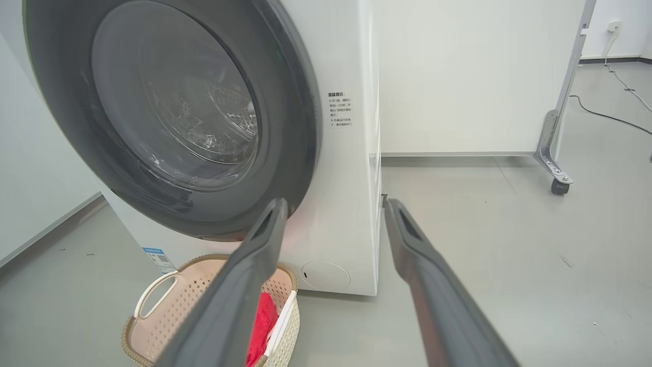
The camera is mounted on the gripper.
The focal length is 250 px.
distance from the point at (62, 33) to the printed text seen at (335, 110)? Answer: 38.7 centimetres
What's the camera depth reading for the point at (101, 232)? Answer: 87.6 centimetres
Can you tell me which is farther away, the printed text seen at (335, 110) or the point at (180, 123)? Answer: the point at (180, 123)
